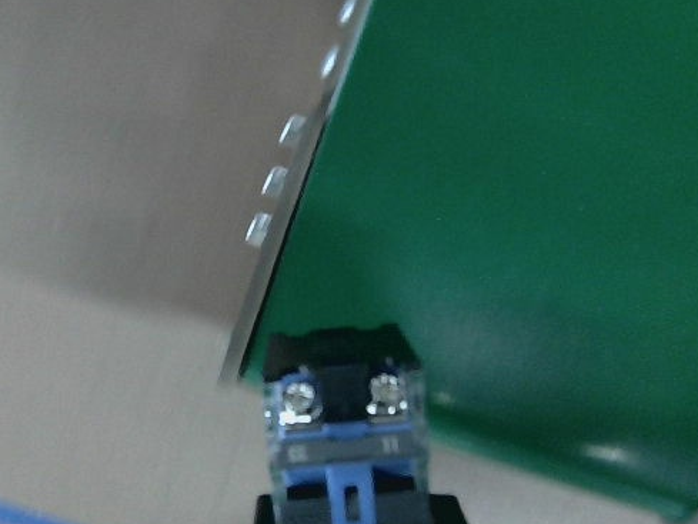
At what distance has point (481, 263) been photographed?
19.3 centimetres

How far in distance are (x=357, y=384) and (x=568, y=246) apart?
96 mm

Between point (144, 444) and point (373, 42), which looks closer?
point (373, 42)

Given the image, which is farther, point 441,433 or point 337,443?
point 441,433

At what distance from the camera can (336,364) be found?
0.129 meters

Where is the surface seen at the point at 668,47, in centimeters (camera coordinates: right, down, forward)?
(9.0, -6.0, 19.2)

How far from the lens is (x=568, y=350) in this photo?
0.198 m

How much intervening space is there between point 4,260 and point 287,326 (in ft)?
0.428

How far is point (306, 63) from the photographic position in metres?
0.252

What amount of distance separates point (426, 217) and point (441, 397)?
5.4 cm

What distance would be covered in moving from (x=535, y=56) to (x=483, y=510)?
185mm

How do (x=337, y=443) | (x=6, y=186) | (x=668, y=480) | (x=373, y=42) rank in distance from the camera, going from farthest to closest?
(x=6, y=186), (x=668, y=480), (x=373, y=42), (x=337, y=443)

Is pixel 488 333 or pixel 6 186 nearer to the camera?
pixel 488 333

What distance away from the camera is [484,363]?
0.645 feet

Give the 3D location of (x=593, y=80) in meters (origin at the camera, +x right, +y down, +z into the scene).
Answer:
(0.068, -0.051, 0.191)

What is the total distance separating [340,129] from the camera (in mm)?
185

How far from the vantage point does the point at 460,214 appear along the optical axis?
7.53 inches

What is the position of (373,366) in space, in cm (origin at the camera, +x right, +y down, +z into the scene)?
(0.5, 2.0, 12.9)

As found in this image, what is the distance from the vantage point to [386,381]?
12.7 centimetres

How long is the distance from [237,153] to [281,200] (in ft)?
0.240

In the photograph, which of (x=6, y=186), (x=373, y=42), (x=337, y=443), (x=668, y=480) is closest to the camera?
(x=337, y=443)

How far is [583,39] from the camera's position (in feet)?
0.623

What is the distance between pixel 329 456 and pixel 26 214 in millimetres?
179
